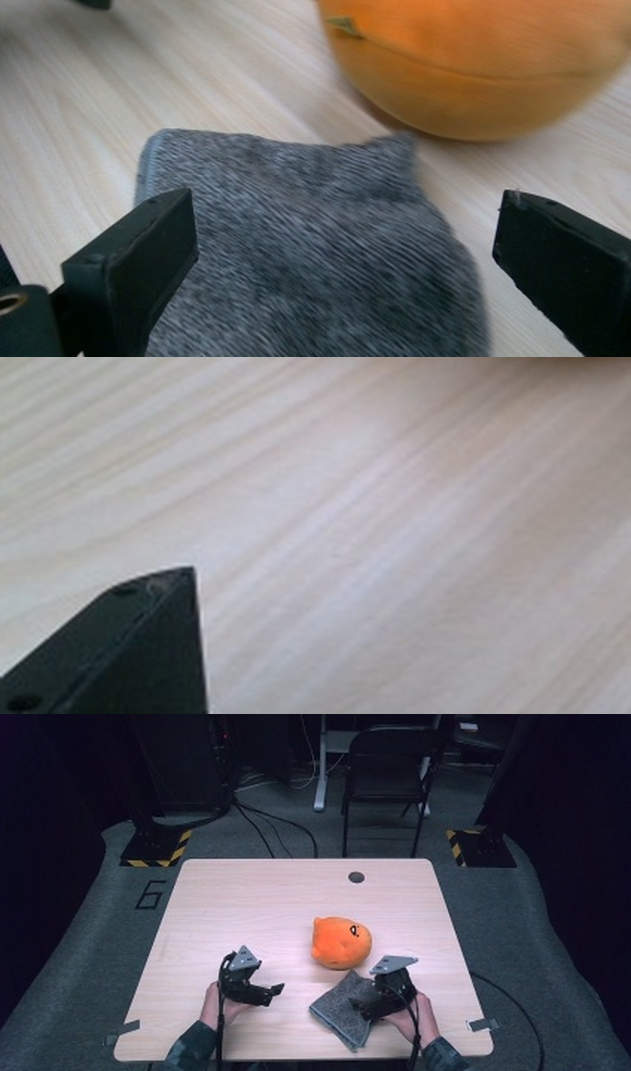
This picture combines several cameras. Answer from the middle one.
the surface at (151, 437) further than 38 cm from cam nope
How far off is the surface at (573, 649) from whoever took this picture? about 15.5 cm
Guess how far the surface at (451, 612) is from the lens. about 16.2 cm
